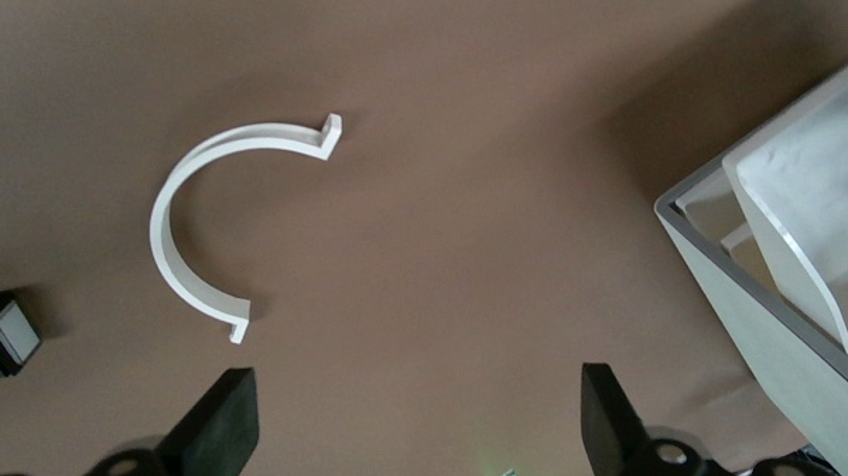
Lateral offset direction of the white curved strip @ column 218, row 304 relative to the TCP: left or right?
Left.
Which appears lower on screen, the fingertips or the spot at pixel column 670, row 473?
The spot at pixel column 670, row 473.
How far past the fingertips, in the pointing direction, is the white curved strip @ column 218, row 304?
About 0.244 metres.
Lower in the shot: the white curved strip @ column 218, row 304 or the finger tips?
The finger tips.
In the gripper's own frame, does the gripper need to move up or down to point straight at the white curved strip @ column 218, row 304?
Down.
